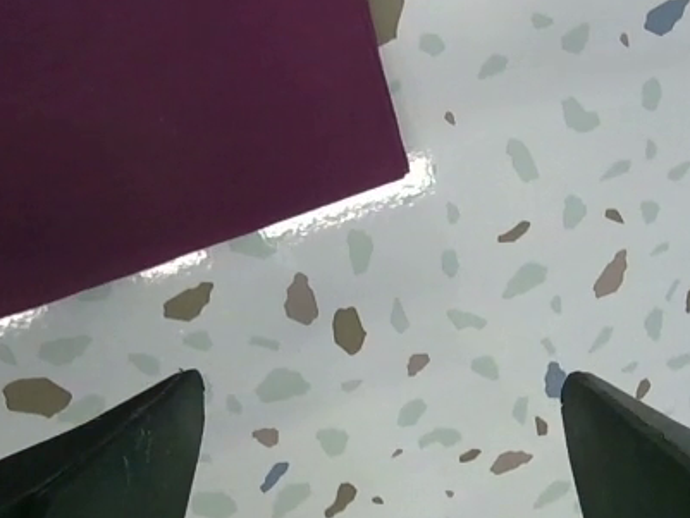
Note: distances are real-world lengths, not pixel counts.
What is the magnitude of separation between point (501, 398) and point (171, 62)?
7.39 inches

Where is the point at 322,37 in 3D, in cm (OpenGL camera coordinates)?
(-0.7, 7.0, -22.2)

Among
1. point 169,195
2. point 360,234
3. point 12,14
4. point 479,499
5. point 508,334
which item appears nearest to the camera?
point 12,14

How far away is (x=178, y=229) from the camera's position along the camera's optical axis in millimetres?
230

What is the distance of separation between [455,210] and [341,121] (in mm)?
56

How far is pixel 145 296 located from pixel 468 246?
0.12 metres

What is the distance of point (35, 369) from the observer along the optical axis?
0.23m

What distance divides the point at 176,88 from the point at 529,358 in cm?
17.8

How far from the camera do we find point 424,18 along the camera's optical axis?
0.23m

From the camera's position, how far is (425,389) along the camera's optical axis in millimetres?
279

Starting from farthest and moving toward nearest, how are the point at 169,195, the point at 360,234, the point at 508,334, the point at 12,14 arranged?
the point at 508,334 → the point at 360,234 → the point at 169,195 → the point at 12,14

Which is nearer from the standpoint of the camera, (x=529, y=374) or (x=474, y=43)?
(x=474, y=43)

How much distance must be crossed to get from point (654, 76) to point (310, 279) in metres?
0.15

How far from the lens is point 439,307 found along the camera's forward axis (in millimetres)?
267

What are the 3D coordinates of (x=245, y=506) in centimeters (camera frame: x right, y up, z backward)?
(-4.1, -10.2, -27.4)

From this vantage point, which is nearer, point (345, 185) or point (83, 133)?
point (83, 133)

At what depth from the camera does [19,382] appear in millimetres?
234

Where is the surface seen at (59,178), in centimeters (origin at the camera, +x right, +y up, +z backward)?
(-8.8, 2.5, -21.6)

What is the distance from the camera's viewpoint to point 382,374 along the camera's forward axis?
271mm

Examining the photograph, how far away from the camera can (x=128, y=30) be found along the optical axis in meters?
0.21

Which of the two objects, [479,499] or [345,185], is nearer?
[345,185]

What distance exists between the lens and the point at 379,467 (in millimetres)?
286

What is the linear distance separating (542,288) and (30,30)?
20.2 centimetres
